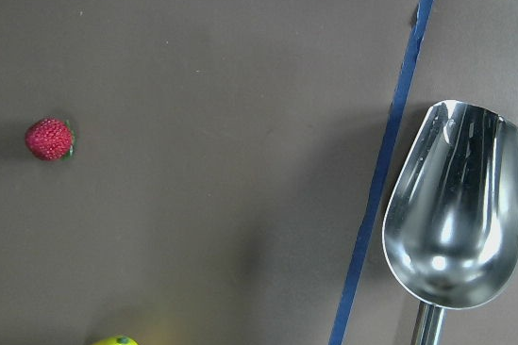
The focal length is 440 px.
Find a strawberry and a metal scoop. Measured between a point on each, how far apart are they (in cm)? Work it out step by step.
Strawberry: pixel (49, 138), depth ≈ 32.2 cm
Metal scoop: pixel (452, 227), depth ≈ 30.6 cm
Gap across the image ≈ 29.9 cm
Depth gap = 32.2 - 30.6 = 1.6 cm
Straight-line distance = √(gap across the image² + depth gap²) = √(29.9² + 1.6²) = 29.9 cm
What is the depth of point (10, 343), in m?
0.363
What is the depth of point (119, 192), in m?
0.349
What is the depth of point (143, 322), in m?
0.356
